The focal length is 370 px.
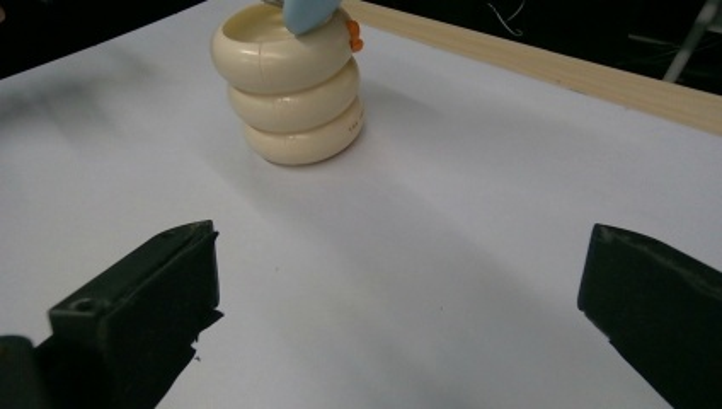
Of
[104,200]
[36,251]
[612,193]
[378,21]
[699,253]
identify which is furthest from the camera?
[378,21]

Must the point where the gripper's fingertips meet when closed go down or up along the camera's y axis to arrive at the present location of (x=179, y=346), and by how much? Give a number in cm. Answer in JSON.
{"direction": "down", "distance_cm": 2.1}

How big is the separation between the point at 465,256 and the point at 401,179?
0.08 meters

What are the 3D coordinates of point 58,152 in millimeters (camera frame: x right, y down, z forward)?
(-293, -50, 356)

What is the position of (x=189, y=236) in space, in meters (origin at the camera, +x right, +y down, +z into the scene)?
(-0.036, 0.007, 0.077)

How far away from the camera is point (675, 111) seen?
1.066 ft

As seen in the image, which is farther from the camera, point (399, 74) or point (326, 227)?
point (399, 74)

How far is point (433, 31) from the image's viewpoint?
1.572ft

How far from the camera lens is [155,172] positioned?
1.041ft

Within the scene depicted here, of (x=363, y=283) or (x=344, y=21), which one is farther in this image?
(x=344, y=21)

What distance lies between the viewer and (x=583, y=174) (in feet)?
0.85

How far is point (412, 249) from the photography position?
23.5 centimetres

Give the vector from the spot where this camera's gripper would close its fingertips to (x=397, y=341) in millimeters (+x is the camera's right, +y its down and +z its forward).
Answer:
(11, 66, 84)

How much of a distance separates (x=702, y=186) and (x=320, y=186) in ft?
0.85

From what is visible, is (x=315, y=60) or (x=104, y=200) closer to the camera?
(x=315, y=60)

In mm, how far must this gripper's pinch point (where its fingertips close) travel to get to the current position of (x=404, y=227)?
137

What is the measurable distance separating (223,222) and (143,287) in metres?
0.22

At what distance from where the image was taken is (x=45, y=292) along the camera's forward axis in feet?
0.81

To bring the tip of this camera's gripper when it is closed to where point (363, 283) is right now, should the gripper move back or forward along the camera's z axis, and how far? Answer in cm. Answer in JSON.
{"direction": "forward", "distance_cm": 11.0}

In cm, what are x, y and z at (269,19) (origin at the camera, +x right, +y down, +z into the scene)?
(-7.2, -14.8, 29.4)

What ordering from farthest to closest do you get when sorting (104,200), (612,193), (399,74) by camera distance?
(399,74) > (104,200) > (612,193)

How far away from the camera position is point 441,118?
322 mm

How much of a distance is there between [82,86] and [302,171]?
347mm

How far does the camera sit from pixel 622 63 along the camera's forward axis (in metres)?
1.36

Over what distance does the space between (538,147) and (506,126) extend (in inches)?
1.29

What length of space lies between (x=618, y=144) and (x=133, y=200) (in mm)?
381

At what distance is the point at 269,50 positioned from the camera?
231mm
